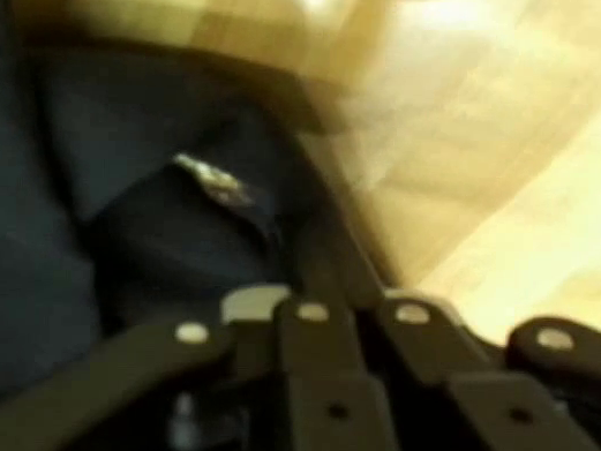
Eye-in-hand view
Prompt: Q: distance between pixel (193, 256) and pixel (160, 381)?
A: 0.072 meters
B: 0.148 meters
C: 0.306 meters
Response: A

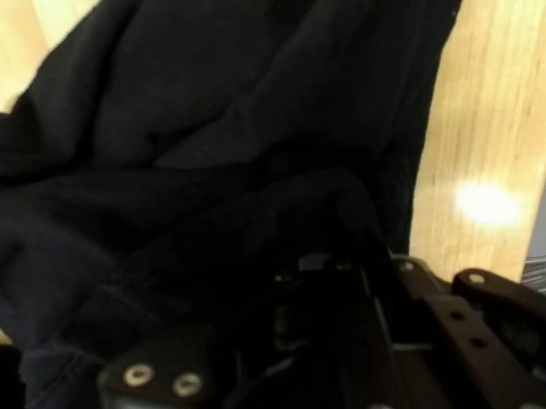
Prompt: Q: distance between pixel (487, 57) and pixel (167, 49)?
A: 0.127 meters
B: 0.064 meters
C: 0.033 meters
D: 0.250 meters
Response: A

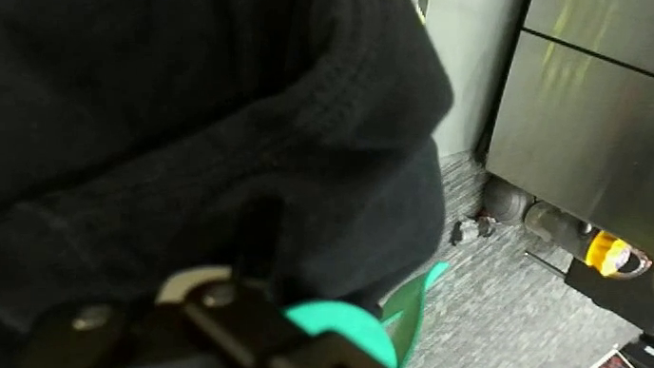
Prompt: Q: distance between the crumpled black cloth near (121, 101) and the grey floor near (510, 330)?
A: 9.595 meters
B: 2.717 meters
C: 18.030 meters
D: 5.106 meters
Response: B

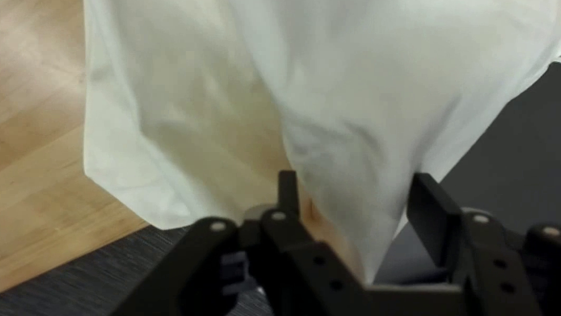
Prompt: Q: distance between the cream cloth bag near (371, 61) and pixel (70, 191)?
A: 0.411 meters
B: 0.091 meters
C: 0.249 meters
D: 0.150 meters
Response: C

